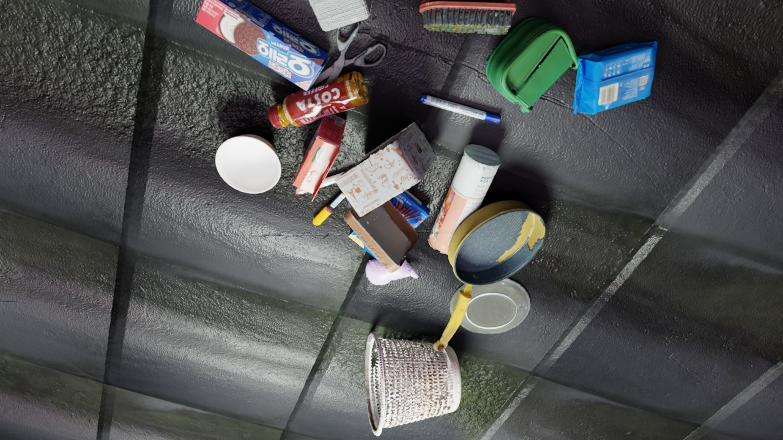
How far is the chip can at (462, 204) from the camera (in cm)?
106.3
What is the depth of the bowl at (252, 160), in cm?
103.5
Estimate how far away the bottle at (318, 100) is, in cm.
96.3
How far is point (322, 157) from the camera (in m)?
0.97
